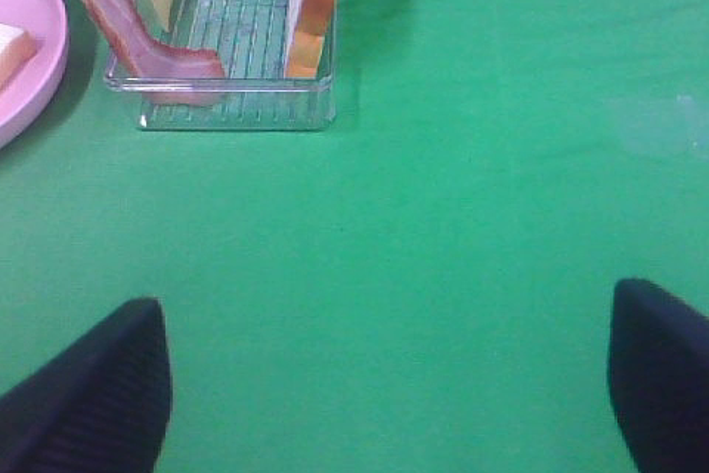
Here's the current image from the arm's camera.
**Which direction, right or left, do you sweep the bacon strip at (146, 56) to get it farther from the gripper, as the camera sees it?
A) left
B) right**
A

**To grab the cheese slice at (2, 48) from the side while staying clear of the bacon strip at (146, 56), approach from its left or right side, camera's view?
A) left
B) right**
A

